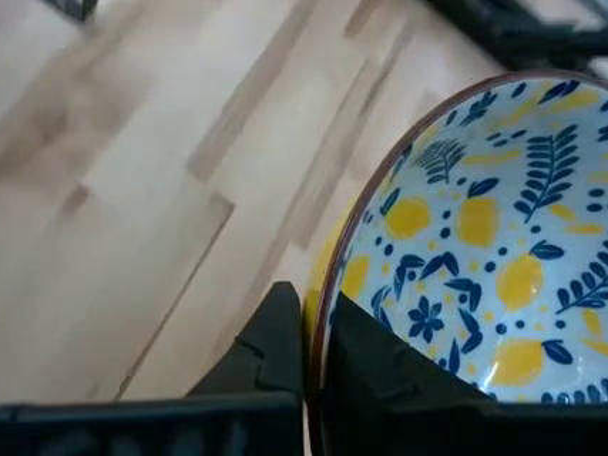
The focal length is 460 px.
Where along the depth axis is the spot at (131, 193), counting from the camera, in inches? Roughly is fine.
11 in
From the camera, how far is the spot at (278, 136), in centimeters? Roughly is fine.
33 cm
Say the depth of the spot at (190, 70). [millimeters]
313 mm
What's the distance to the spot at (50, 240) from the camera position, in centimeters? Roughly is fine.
25 cm
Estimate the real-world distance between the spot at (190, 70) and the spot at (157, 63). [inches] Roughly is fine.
1 in
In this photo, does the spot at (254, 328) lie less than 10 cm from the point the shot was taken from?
yes
